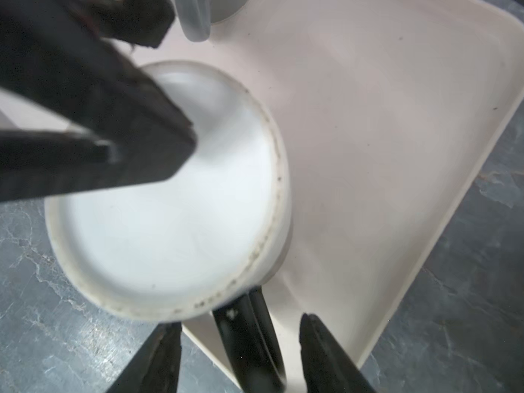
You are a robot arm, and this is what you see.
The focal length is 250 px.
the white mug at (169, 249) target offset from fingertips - 0.018 metres left, 0.042 metres up and 0.008 metres back
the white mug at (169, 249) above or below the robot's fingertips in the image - above
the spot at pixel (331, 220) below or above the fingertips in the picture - above
